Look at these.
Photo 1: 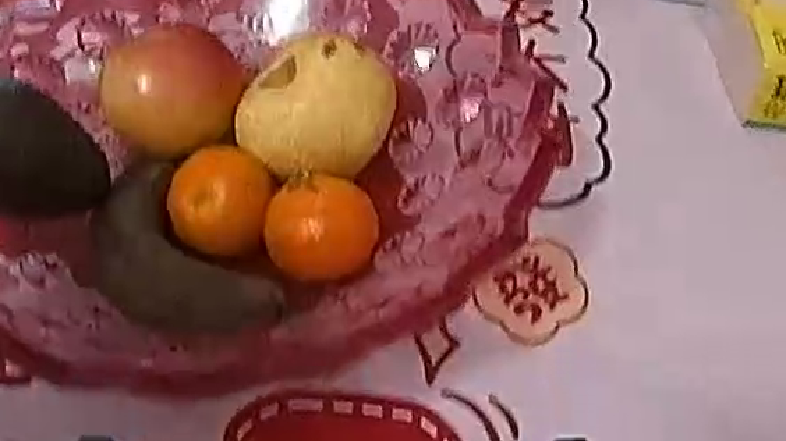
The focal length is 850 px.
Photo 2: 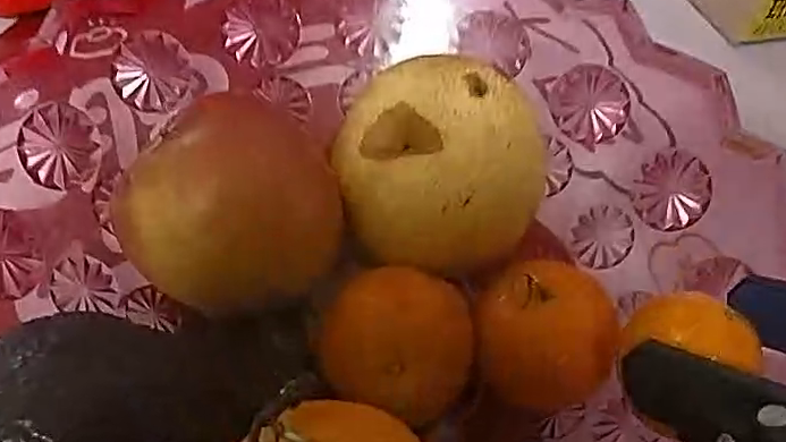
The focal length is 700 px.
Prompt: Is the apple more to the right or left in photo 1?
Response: left

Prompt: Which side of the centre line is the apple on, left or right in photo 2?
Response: left

